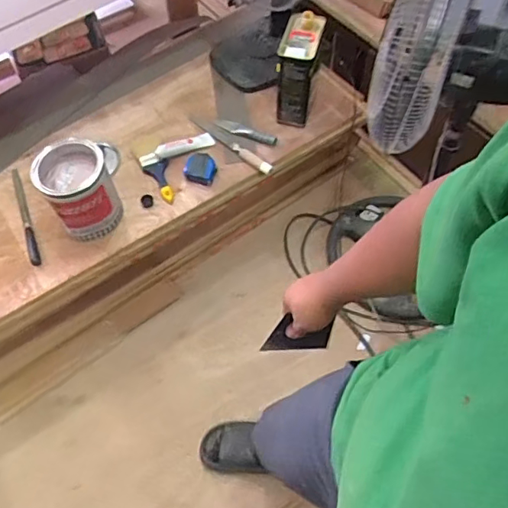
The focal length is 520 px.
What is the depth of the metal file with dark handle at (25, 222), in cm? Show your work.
Edges: (12, 168), (37, 266)
Real span ~ 25.3 cm
Span in pixels = sqrt((37 - 12)**2 + (266 - 168)**2) = 101 px
Distance from the camera = focal length * real span / span in pixels = 520 * 25.3 / 101 = 130.3 cm
